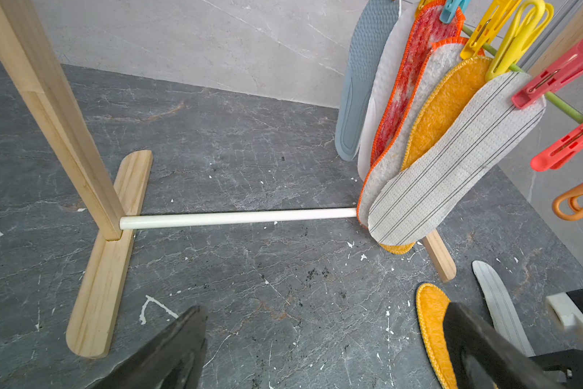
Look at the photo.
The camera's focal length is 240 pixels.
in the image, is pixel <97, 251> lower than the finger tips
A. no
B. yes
A
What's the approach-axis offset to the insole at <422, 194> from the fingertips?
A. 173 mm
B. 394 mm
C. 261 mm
A
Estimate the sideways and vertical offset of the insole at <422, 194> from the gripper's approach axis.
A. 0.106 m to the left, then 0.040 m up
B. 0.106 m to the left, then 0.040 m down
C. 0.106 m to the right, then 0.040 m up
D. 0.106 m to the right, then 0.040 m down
D
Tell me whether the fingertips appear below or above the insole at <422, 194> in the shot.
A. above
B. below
B
